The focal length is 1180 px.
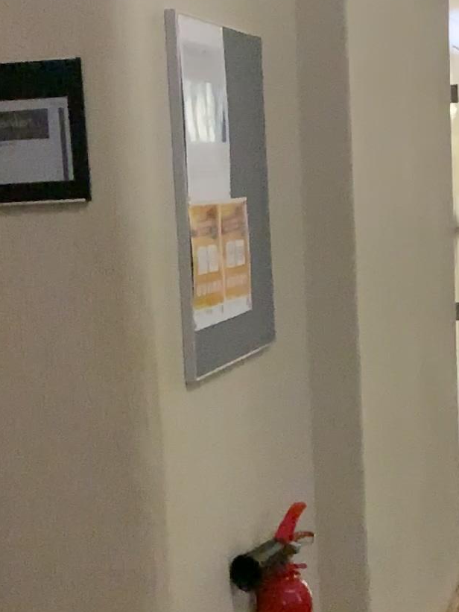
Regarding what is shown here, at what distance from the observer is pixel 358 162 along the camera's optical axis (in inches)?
106

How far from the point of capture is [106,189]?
5.87ft

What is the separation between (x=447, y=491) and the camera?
12.2 ft

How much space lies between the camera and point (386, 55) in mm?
2992

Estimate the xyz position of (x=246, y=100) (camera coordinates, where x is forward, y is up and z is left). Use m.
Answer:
(2.23, 0.39, -0.03)

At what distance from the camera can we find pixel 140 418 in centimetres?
180

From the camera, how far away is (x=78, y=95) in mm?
1749

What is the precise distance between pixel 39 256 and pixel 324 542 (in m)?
1.11

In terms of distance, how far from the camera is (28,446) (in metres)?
1.82

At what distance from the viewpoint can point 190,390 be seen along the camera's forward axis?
204 cm

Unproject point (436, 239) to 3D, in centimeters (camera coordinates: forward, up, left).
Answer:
(347, 19, -60)

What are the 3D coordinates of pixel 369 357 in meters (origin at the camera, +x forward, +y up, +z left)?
(2.85, -0.12, -0.34)

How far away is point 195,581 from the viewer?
2.05 metres
